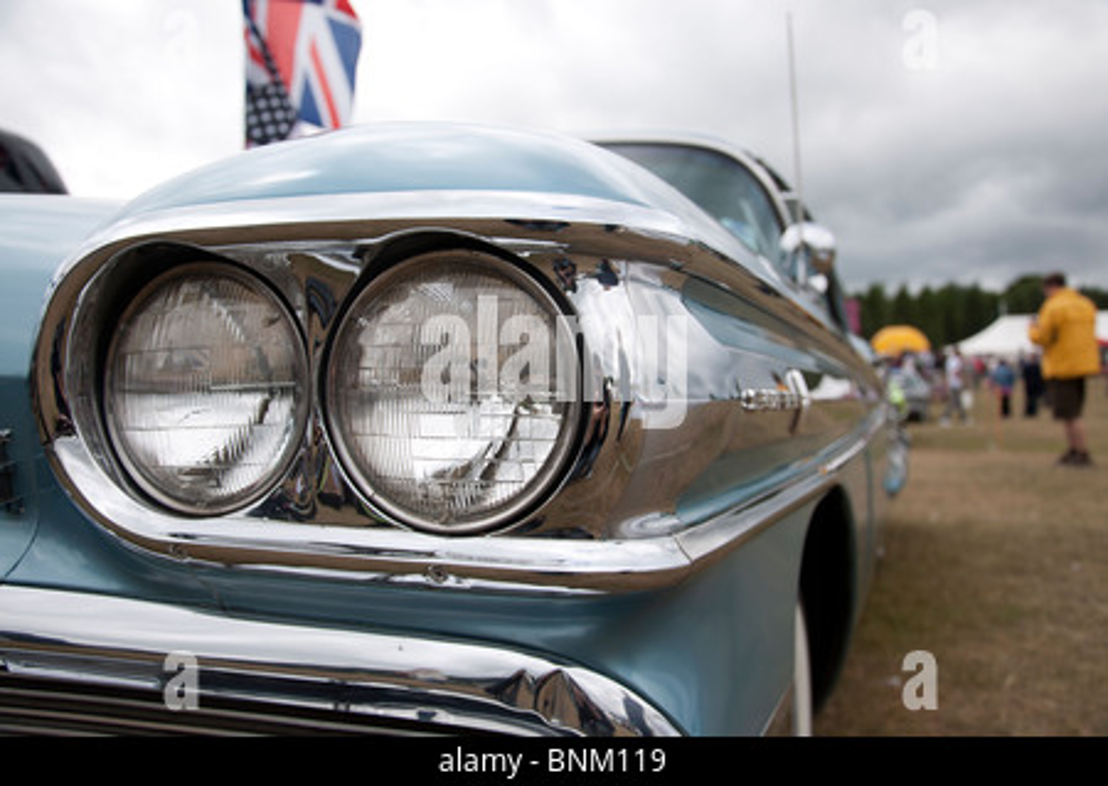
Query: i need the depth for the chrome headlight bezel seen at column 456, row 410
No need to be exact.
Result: roughly 0.54 m
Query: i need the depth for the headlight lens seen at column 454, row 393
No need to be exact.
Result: roughly 0.54 m
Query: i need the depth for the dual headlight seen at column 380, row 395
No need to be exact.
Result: roughly 0.55 m
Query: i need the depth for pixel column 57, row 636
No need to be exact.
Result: roughly 0.57 m
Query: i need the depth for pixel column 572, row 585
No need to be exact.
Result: roughly 0.50 m
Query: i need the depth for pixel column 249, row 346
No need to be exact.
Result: roughly 0.58 m
